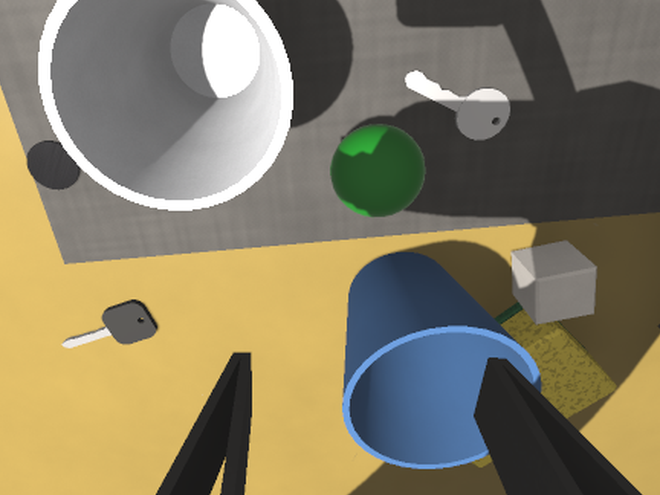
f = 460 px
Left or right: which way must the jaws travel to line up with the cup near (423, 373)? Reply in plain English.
Right, no doubt.
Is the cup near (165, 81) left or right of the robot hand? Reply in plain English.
Left!
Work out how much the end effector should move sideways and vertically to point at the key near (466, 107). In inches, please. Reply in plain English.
Shift it 2.7 in right and 0.9 in up.
